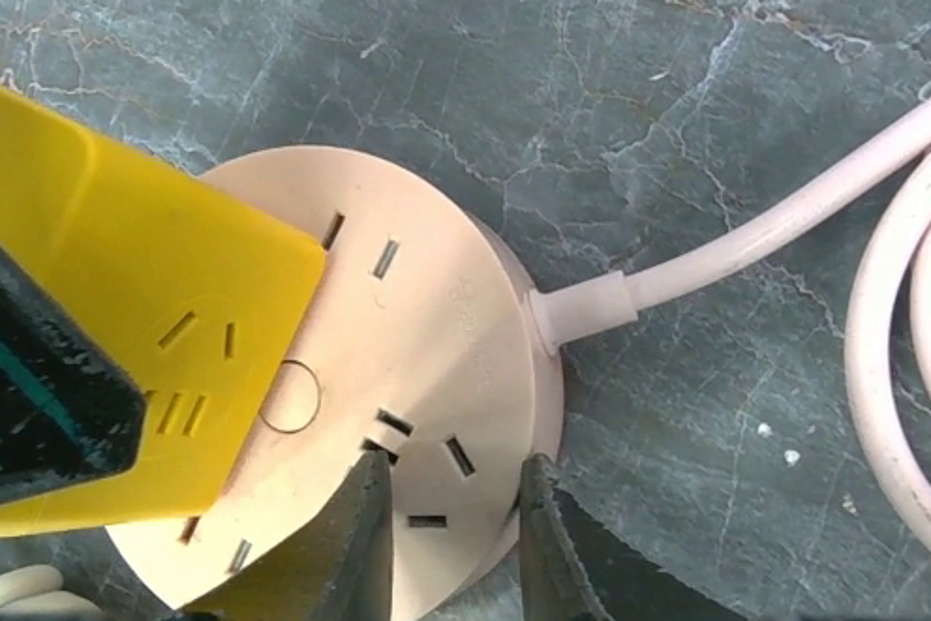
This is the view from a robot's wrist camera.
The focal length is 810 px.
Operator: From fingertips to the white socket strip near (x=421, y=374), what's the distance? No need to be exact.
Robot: 2 centimetres.
